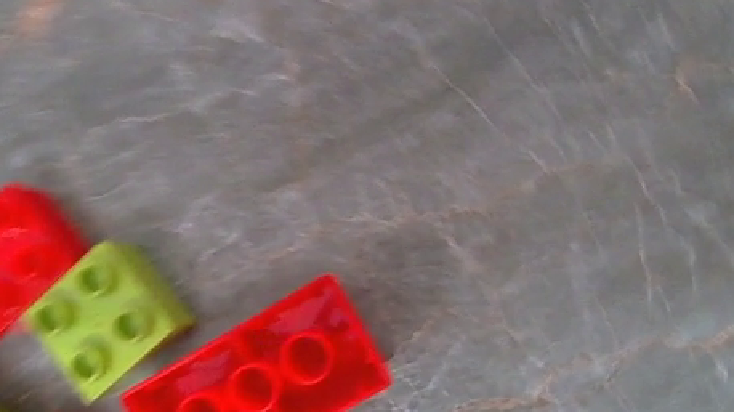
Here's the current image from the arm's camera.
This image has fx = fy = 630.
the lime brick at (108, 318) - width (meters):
0.04
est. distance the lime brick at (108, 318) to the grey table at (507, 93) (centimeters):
13
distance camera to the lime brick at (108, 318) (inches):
7
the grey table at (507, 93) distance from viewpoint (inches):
7
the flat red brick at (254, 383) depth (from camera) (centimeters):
16
